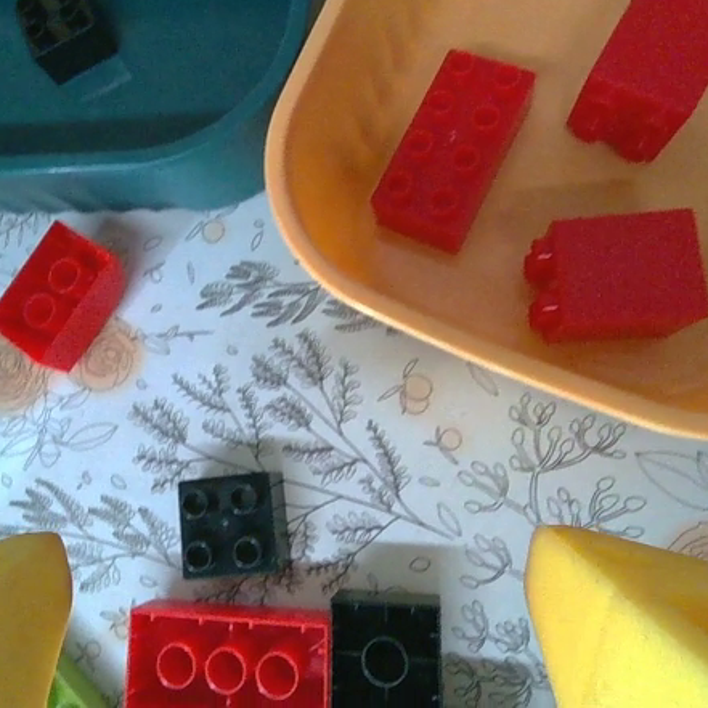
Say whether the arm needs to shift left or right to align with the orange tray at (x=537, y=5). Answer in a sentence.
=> With the gripper as reference, the orange tray sits to the right.
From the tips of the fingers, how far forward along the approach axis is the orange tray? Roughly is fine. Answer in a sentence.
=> The axial distance from the jaws to the orange tray is 19 centimetres.
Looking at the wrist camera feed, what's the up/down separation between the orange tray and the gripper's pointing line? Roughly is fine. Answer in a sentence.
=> In the tool frame, the up-or-down offset from the tool line to the orange tray is 8 centimetres up.
